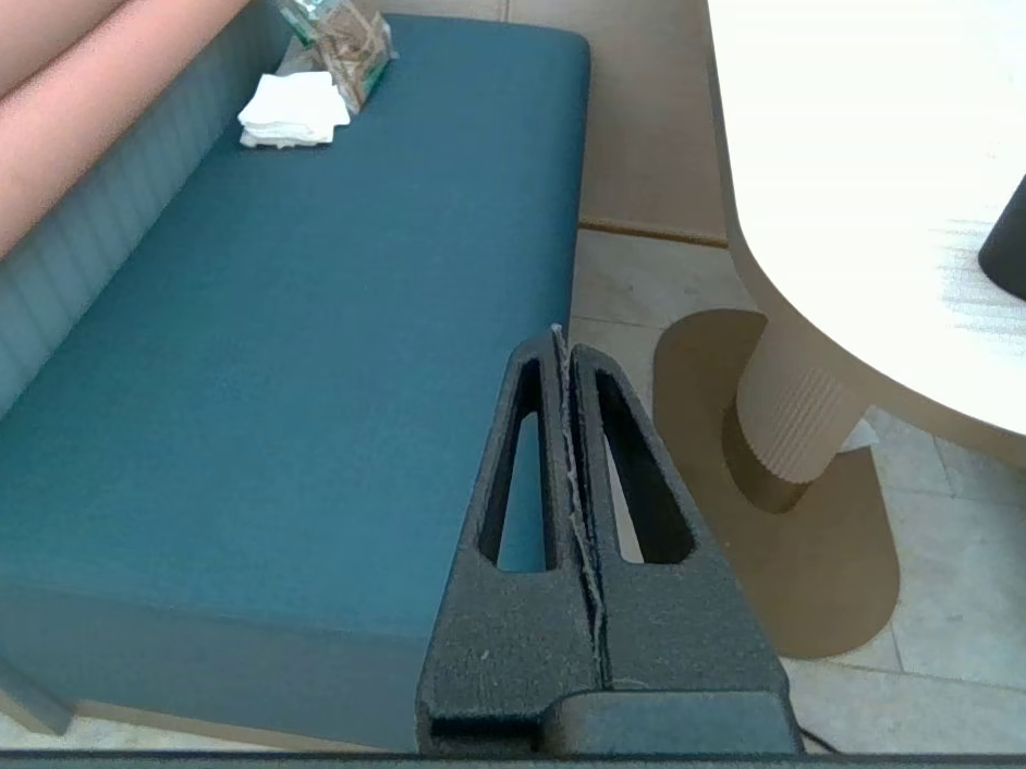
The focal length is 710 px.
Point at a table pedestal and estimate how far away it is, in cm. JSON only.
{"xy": [756, 413], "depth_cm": 104.8}
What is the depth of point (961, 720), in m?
1.010
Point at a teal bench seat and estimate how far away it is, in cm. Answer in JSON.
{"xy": [184, 538], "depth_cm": 57.5}
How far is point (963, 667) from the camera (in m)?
1.062
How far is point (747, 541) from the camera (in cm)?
113.2
